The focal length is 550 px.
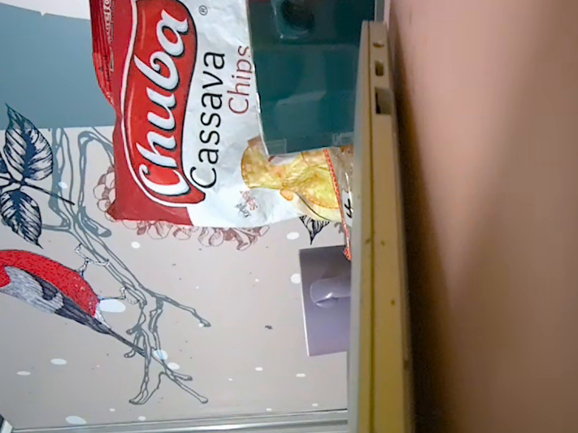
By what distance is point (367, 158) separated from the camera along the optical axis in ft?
0.447

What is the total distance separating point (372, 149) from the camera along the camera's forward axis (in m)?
0.139

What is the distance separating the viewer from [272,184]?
373 mm

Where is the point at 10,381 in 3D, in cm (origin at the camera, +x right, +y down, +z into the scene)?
(-36.5, 21.0, 80.9)

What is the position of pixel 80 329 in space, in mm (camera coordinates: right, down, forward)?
(-250, 132, 732)

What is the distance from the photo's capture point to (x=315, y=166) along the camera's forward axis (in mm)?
356

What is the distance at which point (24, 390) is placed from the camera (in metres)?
0.827

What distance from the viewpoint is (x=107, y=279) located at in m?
0.669

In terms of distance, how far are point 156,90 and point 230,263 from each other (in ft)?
0.974

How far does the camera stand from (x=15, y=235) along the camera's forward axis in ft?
2.050

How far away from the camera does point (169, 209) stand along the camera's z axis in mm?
425

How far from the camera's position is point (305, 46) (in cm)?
25.0

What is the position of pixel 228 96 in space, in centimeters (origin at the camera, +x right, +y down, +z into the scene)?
(-3.6, -7.3, 37.4)

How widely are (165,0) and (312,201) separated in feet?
0.498

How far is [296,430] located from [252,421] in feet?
0.232
